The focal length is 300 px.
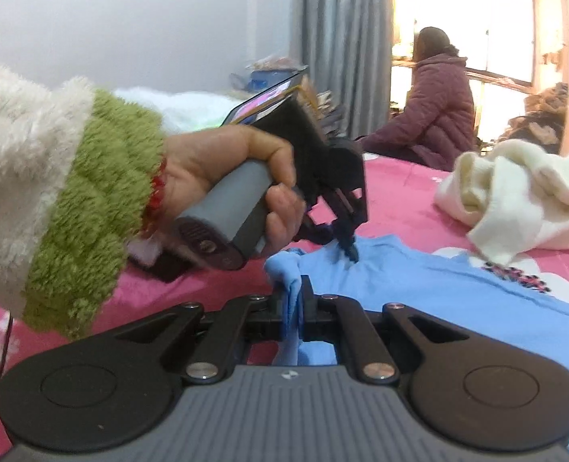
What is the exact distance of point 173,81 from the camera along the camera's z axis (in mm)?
1190

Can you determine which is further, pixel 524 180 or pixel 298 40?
pixel 298 40

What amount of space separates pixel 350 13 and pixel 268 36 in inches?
22.54

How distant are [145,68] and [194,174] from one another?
1.230 metres

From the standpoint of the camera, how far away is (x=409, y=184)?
1.934ft

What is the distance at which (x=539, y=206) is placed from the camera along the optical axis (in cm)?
31.6

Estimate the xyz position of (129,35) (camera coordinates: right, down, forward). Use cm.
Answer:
(-64.0, -79.2, 91.5)

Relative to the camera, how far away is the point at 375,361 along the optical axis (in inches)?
2.46

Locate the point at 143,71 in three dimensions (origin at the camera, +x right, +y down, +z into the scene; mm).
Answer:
(-601, -671, 1040)

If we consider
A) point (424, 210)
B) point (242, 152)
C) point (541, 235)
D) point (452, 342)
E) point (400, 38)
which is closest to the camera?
point (452, 342)

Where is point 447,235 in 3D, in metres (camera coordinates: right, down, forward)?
(0.242, 0.009, 0.400)

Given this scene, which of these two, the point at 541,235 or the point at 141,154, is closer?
the point at 141,154

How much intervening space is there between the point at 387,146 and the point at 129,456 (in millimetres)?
1107

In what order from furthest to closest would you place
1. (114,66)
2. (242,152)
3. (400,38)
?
(400,38), (114,66), (242,152)

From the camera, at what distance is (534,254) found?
33.5 centimetres

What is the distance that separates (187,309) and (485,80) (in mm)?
3128

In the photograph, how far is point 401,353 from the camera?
0.073 meters

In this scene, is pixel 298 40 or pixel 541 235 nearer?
pixel 541 235

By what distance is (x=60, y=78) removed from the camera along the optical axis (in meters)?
0.739

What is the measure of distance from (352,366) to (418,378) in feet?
0.051

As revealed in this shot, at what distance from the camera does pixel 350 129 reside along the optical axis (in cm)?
152.6

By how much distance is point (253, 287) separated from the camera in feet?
0.979

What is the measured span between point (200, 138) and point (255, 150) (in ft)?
0.107
